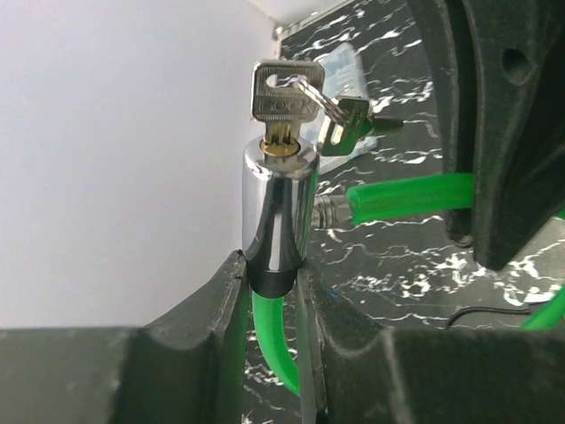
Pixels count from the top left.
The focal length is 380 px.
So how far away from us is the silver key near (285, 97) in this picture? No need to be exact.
10cm
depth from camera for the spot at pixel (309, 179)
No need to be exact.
11cm
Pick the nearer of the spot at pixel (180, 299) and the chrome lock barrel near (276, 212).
The chrome lock barrel near (276, 212)
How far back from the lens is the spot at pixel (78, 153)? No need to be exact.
61cm
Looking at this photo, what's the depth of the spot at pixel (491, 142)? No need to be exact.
11cm
